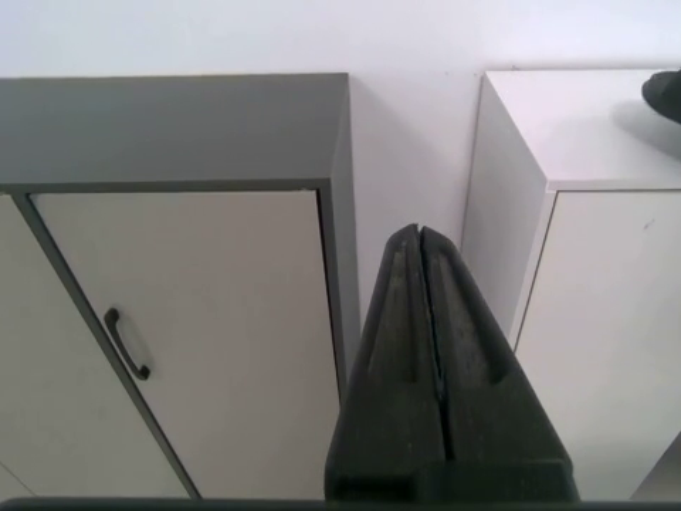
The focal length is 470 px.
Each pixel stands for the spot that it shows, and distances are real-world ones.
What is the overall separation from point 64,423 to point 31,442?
7.4 cm

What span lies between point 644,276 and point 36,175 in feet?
1.603

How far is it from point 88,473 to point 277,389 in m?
0.349

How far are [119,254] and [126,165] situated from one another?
0.242ft

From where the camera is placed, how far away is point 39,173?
382 millimetres

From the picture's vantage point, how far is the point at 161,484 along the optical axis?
67.1 centimetres

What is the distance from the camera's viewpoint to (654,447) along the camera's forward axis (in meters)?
0.550

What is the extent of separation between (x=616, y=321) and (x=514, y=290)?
0.330ft

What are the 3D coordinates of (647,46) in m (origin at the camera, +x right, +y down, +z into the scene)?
(0.341, -0.233, 0.504)

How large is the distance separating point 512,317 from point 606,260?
9.4 centimetres

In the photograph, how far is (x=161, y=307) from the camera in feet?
1.443

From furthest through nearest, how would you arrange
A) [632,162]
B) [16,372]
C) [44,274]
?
[16,372] > [44,274] > [632,162]

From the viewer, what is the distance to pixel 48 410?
56.9 centimetres

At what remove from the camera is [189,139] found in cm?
41.3

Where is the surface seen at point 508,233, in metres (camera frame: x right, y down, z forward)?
(0.156, -0.020, 0.432)

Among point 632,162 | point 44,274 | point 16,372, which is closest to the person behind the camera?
point 632,162

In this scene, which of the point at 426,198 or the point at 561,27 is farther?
the point at 426,198

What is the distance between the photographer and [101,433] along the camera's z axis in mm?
593

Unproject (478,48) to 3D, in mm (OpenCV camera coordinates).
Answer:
(152, -228, 516)

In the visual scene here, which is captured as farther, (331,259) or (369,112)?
(369,112)

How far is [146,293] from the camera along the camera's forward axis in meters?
0.429

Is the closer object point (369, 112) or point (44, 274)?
point (44, 274)

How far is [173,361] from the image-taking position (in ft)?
1.606
